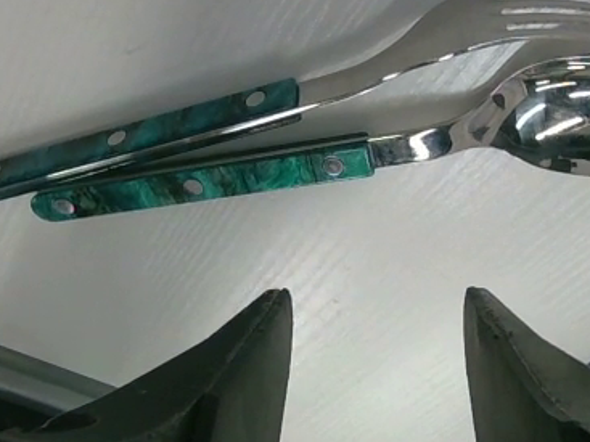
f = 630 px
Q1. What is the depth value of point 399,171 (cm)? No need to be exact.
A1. 20 cm

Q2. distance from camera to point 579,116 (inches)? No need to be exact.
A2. 7 in

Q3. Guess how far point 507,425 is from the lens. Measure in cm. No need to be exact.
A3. 10 cm

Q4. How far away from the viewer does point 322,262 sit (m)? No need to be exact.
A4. 0.24 m

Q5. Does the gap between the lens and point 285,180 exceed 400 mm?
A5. no

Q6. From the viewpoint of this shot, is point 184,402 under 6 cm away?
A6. no

